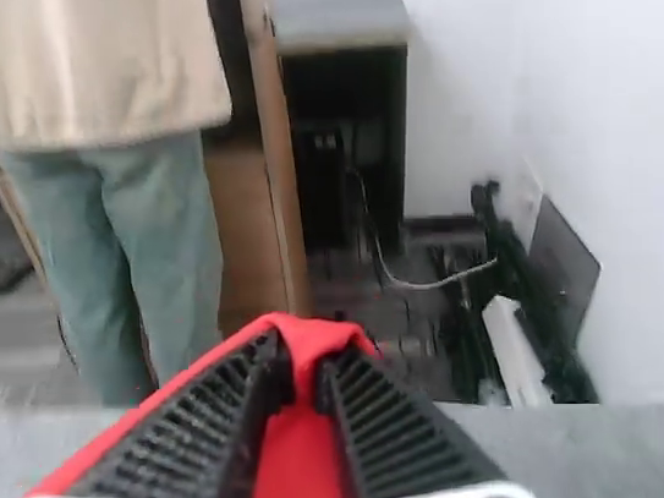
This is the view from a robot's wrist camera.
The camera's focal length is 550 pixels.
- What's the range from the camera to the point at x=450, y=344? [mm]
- Roughly 1450 millimeters from the viewpoint.
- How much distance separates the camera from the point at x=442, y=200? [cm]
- Approximately 183.7 centimeters.
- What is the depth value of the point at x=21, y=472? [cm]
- Its depth is about 36.7 centimeters.
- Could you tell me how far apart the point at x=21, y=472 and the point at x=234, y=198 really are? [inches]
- ~30.7 inches
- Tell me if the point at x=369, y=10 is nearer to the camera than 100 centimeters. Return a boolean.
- False
